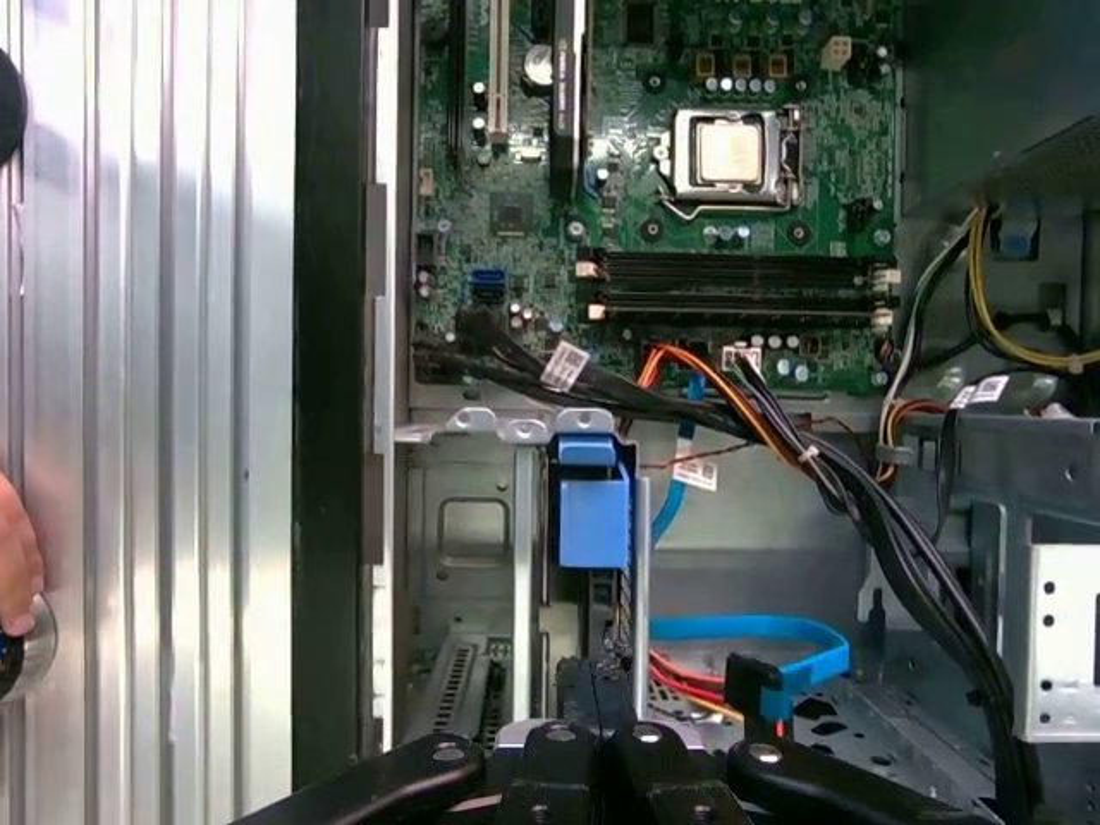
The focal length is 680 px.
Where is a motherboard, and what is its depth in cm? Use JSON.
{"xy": [647, 172], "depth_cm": 34.2}
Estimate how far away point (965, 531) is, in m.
0.35
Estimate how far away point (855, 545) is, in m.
0.37
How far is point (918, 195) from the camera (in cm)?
34.0
